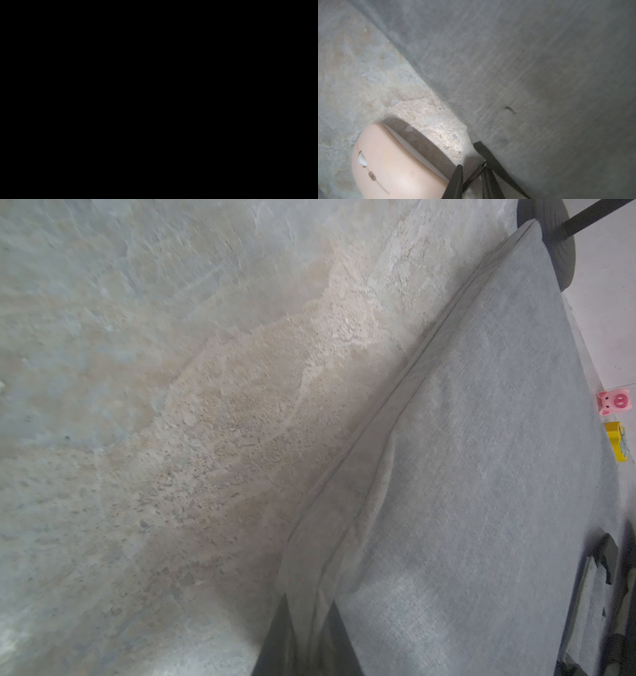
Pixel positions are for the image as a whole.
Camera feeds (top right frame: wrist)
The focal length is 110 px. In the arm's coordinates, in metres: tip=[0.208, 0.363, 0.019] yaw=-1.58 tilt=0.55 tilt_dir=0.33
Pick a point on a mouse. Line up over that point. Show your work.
Mouse: at (395, 163)
Going straight down, the gripper lands at: (475, 163)
Error right in the picture ~ -0.058 m
Error up in the picture ~ 0.004 m
Picture right, in the arm's axes = (cos(yaw), sin(yaw)) = (cos(-1.58), sin(-1.58)) = (-0.009, -1.000)
Picture up, in the arm's axes = (-sin(yaw), cos(yaw)) = (1.000, -0.009)
Move = error right * picture right + error up * picture up = -0.058 * (-0.009, -1.000) + 0.004 * (1.000, -0.009) = (0.005, 0.058) m
Target = tip + move = (0.208, 0.363) + (0.005, 0.058) = (0.213, 0.421) m
Length of the move = sqrt(0.005**2 + 0.058**2) = 0.058 m
Lined up before the move (within 0.02 m)? 0.058 >= 0.02, so no
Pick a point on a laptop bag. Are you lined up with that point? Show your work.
Laptop bag: at (541, 68)
Going straight down, the gripper lands at: (475, 163)
Error right in the picture ~ 0.046 m
Error up in the picture ~ 0.068 m
Picture right, in the arm's axes = (cos(yaw), sin(yaw)) = (cos(-1.58), sin(-1.58)) = (-0.009, -1.000)
Picture up, in the arm's axes = (-sin(yaw), cos(yaw)) = (1.000, -0.009)
Move = error right * picture right + error up * picture up = 0.046 * (-0.009, -1.000) + 0.068 * (1.000, -0.009) = (0.068, -0.047) m
Target = tip + move = (0.208, 0.363) + (0.068, -0.047) = (0.276, 0.316) m
Length of the move = sqrt(0.068**2 + (-0.047)**2) = 0.083 m
Lined up (within 0.02 m)? 0.083 >= 0.02, so no
